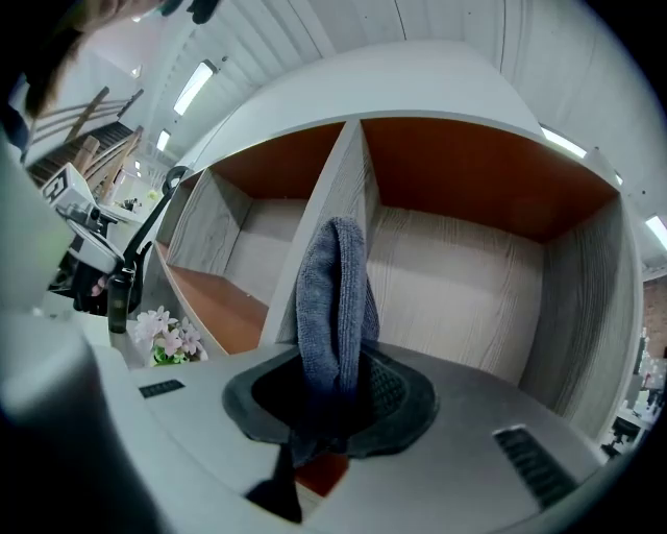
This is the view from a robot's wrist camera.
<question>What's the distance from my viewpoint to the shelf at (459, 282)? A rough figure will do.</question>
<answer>16 cm</answer>
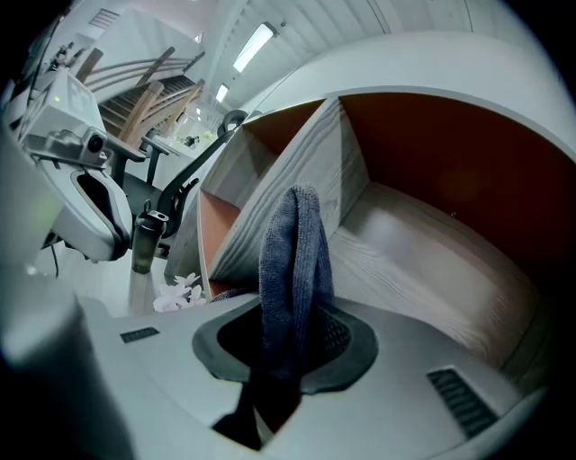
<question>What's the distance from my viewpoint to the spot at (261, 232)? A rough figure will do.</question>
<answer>12 cm</answer>
